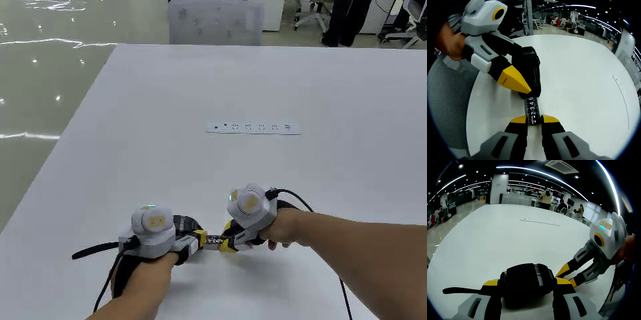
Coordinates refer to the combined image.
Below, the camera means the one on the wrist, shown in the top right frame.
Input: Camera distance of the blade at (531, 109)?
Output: The depth is 0.120 m.
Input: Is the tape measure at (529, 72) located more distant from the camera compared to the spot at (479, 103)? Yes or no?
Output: no
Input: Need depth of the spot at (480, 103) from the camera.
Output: 0.143 m or so.
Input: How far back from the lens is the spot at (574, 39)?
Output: The camera is 0.396 m from the spot at (574, 39).
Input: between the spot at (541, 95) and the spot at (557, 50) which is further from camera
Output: The spot at (557, 50) is further away.
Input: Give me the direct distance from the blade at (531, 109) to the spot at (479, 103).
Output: That's roughly 0.147 m.
